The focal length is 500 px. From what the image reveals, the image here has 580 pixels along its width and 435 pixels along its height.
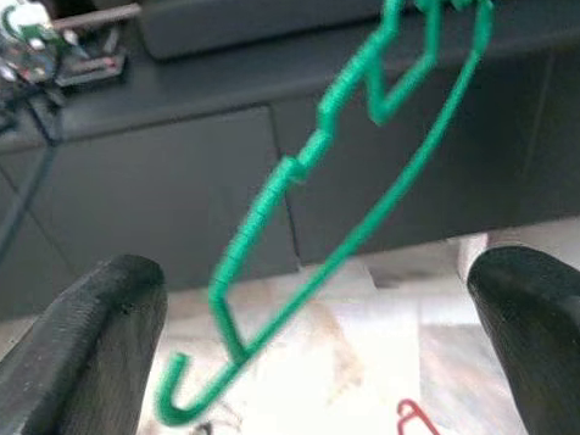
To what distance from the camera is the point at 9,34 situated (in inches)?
35.22

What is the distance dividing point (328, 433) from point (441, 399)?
201 millimetres

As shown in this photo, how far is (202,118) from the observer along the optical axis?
62.3cm

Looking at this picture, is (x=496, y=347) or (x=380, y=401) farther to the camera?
(x=380, y=401)

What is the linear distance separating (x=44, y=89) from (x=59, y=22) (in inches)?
6.76

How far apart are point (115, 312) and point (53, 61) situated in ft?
2.632

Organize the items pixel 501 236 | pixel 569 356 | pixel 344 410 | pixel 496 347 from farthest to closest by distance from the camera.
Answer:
pixel 501 236
pixel 344 410
pixel 496 347
pixel 569 356

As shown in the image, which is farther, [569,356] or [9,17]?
[9,17]

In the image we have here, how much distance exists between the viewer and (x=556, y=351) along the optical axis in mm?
73

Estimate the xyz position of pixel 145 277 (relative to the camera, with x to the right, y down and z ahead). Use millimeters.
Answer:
(-26, 11, 91)

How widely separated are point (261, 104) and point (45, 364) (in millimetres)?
580

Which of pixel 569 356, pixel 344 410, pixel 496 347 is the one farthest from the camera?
pixel 344 410

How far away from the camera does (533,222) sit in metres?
0.820

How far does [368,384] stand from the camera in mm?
873

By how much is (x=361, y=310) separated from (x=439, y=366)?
0.187 meters

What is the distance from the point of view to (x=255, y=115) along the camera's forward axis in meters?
0.624

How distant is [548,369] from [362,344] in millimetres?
893

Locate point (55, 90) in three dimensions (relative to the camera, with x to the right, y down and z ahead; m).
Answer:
(-0.321, -0.173, 0.690)

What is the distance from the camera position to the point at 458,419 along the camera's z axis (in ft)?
2.629

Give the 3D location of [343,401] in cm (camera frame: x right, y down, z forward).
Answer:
(9.2, 32.1, 85.6)

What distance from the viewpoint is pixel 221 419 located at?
2.832ft

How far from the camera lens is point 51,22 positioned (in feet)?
2.645

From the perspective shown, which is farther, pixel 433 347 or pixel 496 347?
pixel 433 347
